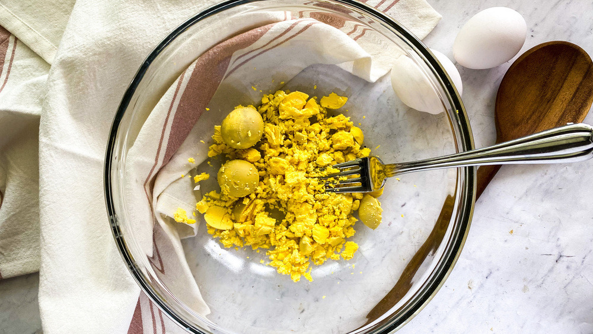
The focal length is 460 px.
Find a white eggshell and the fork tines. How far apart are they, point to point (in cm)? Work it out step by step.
White eggshell: pixel (490, 38), depth ≈ 31.3 cm
Fork tines: pixel (348, 177), depth ≈ 32.0 cm
Gap in the image plane ≈ 13.5 cm
Depth gap = 32.0 - 31.3 = 0.7 cm
Total distance = √(gap in the image plane² + depth gap²) = √(13.5² + 0.7²) = 13.5 cm
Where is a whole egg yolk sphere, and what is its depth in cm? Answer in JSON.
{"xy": [242, 127], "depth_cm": 30.7}
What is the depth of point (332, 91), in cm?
34.5
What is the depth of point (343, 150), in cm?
33.3
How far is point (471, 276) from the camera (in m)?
0.357
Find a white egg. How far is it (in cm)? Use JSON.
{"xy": [420, 83], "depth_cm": 31.0}
